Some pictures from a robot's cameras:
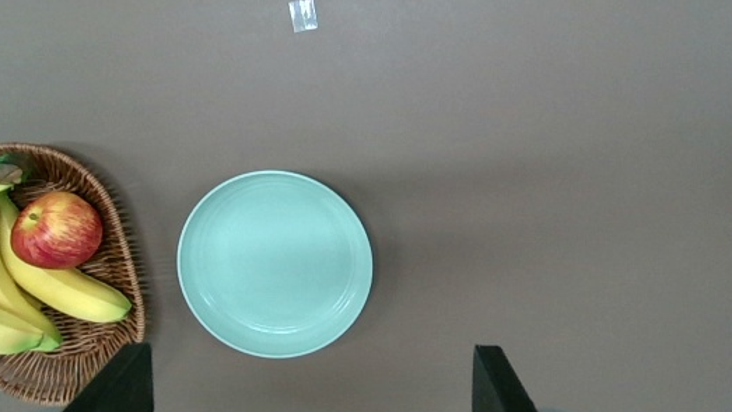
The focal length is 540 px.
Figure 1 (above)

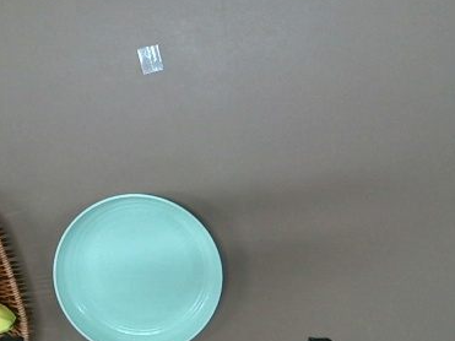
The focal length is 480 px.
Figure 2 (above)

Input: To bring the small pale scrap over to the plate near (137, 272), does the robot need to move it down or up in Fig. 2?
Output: Down.
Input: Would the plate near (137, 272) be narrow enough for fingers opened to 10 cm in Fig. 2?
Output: No.
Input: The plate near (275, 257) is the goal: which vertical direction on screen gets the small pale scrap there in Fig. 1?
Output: Down.
